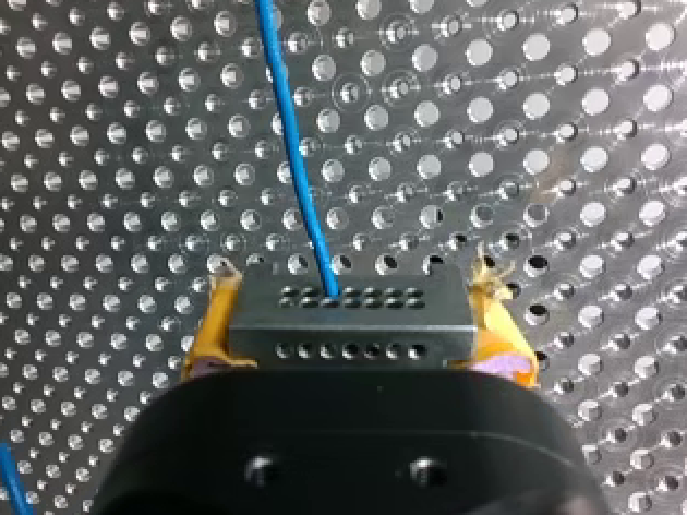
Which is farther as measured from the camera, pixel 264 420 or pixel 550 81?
pixel 550 81

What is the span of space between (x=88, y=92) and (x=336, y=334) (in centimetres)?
22.4

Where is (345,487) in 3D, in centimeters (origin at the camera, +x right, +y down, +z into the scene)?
(0.0, 2.5, 7.0)

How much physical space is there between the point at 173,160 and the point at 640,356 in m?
0.207

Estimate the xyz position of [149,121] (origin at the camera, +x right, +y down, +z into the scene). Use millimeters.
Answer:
(-83, -59, 283)

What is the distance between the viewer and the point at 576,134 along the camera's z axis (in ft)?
0.768

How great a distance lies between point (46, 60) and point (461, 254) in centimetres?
19.9

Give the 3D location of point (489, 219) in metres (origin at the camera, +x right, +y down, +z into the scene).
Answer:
(0.057, -0.015, 0.253)

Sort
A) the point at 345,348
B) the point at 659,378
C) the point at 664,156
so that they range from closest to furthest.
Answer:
1. the point at 345,348
2. the point at 664,156
3. the point at 659,378

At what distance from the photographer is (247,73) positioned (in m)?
0.264

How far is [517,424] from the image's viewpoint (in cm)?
7.9

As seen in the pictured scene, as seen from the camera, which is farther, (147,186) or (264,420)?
(147,186)

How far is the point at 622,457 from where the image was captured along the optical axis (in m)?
0.263

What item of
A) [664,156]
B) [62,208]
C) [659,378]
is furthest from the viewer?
[62,208]

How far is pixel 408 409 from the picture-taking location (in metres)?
0.080

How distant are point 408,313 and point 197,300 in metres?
0.202

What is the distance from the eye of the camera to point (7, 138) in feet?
1.020

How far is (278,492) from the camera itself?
6.9cm

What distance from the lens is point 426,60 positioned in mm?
242

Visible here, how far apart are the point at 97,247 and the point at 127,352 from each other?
54 millimetres

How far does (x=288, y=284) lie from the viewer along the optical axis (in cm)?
12.4

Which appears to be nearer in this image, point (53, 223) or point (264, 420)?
point (264, 420)

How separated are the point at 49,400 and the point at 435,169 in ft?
0.788
